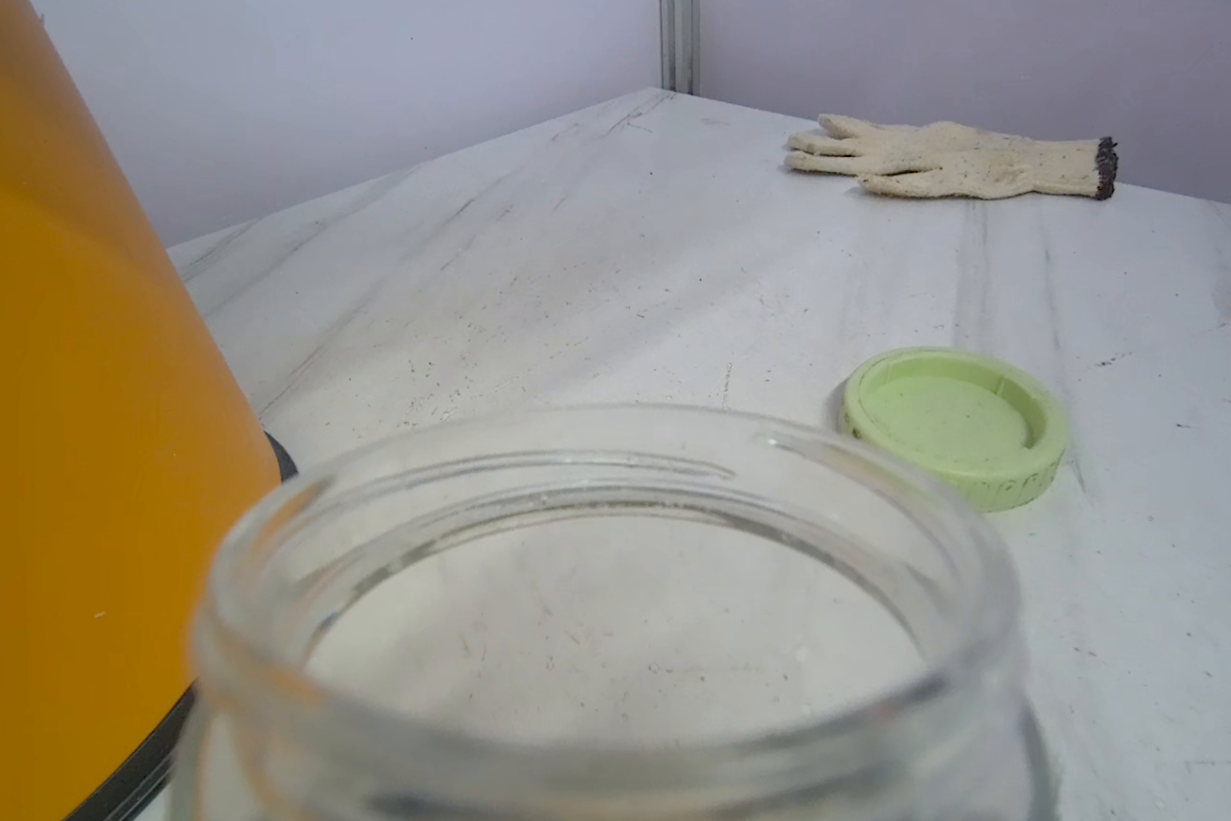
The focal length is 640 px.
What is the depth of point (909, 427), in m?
0.25
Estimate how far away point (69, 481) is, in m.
0.15
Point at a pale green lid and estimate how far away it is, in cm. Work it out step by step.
Position in the image: (944, 407)
Edge pixels: (867, 362), (1055, 471)
Apparent size = √((1055 - 867)² + (471 - 362)²) = 217 px
Physical size ≈ 7.9 cm
Distance from the camera = focal length · physical size / apparent size = 640 · 7.9 / 217 = 23.3 cm
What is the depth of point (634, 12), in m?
0.66
